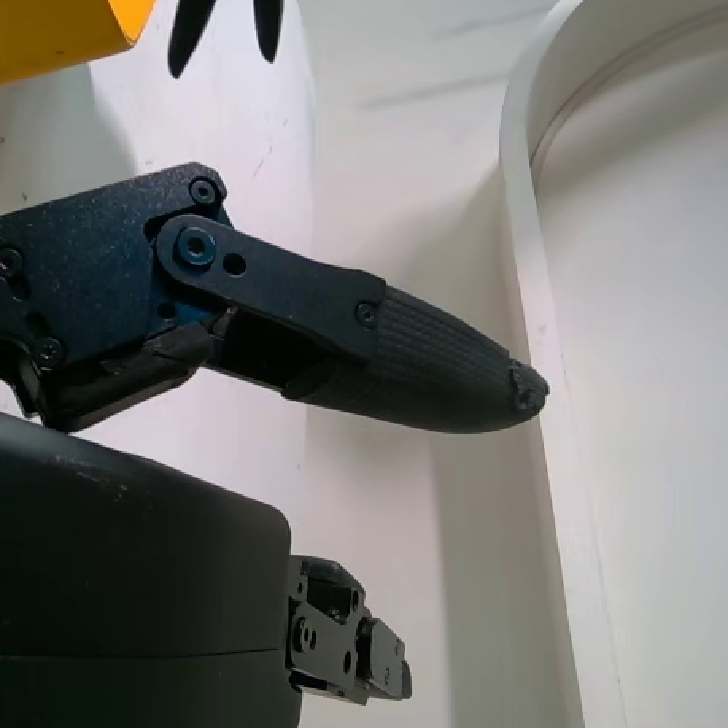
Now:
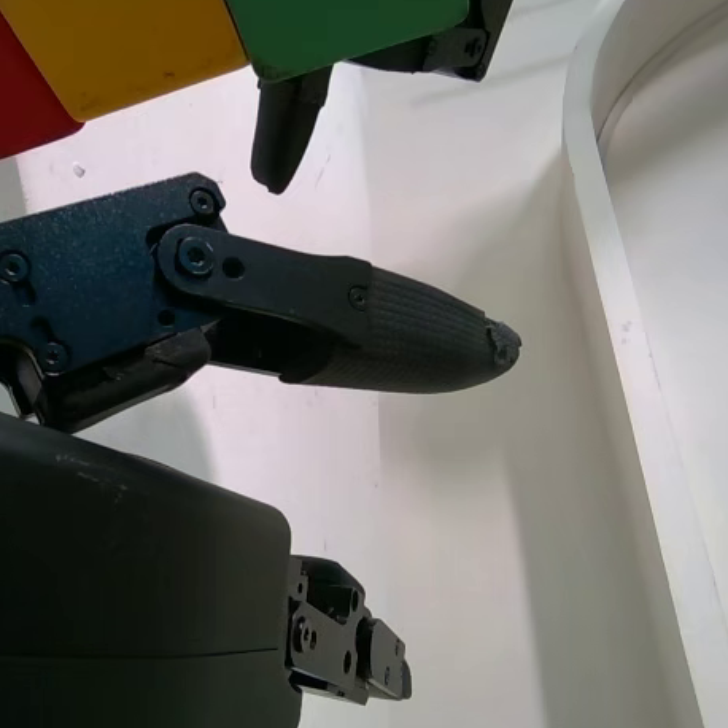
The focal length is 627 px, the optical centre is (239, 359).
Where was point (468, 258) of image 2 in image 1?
[406, 259]
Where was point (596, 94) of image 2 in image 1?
[533, 111]
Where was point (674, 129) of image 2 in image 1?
[602, 150]
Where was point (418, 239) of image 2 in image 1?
[361, 238]
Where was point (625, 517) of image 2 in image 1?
[533, 509]
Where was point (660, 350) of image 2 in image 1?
[575, 355]
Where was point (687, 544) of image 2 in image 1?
[580, 533]
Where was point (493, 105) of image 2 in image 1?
[439, 115]
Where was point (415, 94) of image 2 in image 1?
[367, 99]
